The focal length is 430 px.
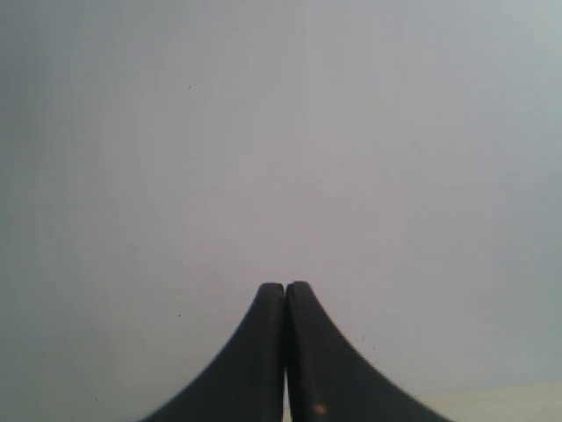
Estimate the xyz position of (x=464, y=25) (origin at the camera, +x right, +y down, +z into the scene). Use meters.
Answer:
(0.271, -0.249, 0.642)

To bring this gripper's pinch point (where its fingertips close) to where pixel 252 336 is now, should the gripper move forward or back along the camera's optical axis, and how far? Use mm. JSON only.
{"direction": "back", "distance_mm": 32}

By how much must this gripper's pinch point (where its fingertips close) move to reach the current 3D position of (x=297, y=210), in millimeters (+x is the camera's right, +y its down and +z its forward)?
(26, -8, 559)

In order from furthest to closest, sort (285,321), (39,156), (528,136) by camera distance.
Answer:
(39,156) > (528,136) > (285,321)

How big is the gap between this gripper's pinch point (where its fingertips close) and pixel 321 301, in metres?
0.579

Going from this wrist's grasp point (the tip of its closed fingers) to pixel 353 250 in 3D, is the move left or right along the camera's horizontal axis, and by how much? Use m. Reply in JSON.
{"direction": "right", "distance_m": 0.113}

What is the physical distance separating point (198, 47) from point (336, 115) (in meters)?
0.241

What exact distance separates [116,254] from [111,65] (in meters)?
0.302

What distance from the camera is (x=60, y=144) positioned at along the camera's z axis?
0.704 meters

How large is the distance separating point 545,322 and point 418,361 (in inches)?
7.76

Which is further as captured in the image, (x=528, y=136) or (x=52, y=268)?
(x=52, y=268)

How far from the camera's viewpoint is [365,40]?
2.157 feet

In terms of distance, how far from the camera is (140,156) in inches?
27.38

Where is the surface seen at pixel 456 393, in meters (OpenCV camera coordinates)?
(0.270, 0.304, 0.669)

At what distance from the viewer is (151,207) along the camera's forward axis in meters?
0.697

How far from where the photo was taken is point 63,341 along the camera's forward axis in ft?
2.345

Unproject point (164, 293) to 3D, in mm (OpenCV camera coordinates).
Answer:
(-185, 159, 699)

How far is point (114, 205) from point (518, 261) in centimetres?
62.9

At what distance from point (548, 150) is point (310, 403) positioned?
27.64 inches

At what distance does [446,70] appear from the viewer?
2.124 feet

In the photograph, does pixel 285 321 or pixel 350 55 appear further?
pixel 350 55

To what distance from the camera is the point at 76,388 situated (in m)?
0.716

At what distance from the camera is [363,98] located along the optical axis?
0.662 m

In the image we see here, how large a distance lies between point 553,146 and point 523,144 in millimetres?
42

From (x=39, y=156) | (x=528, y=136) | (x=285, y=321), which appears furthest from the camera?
(x=39, y=156)

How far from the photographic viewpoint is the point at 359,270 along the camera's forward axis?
0.673 metres

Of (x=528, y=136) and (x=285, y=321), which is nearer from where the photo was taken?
(x=285, y=321)
